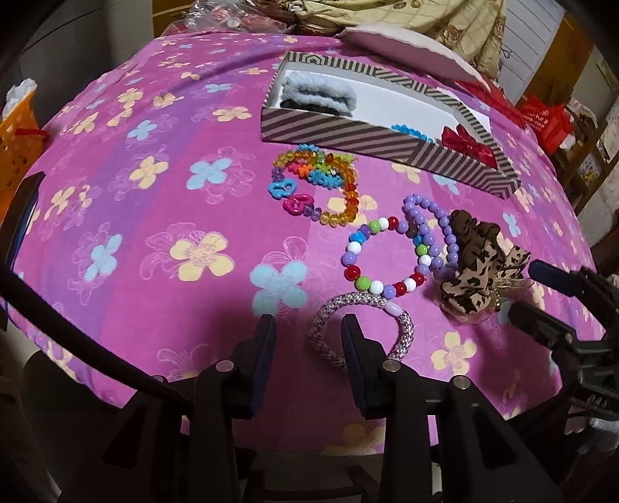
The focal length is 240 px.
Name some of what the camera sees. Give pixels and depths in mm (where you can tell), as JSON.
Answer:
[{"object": "bright plastic bracelet", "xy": [317, 182]}, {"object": "pink flowered cloth", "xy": [155, 240], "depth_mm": 142}, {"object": "striped box", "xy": [387, 143], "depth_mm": 196}, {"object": "purple bead bracelet", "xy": [441, 221]}, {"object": "pillow", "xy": [406, 43]}, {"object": "pink-and-silver woven bracelet", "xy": [350, 300]}]

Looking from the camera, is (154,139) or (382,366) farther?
(154,139)

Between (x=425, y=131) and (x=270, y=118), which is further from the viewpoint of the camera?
(x=425, y=131)

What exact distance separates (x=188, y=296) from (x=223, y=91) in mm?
275

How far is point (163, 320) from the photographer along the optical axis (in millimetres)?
121

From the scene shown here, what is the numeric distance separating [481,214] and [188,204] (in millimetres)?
288

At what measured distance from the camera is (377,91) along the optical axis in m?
0.30

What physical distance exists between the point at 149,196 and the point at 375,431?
23.3cm

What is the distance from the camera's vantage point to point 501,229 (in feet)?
0.69

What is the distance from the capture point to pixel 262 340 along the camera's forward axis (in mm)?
94

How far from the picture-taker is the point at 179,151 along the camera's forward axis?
0.18 metres

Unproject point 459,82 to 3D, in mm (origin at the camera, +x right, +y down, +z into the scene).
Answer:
(512, -607, 520)

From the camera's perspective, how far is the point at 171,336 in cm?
11.8

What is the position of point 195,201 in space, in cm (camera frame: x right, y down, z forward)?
(-8.6, -4.4, 16.0)

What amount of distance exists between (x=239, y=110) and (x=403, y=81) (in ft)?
0.94

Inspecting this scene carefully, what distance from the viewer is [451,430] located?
0.05m

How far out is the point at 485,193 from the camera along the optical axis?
236mm

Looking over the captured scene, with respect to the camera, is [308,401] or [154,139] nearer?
[308,401]
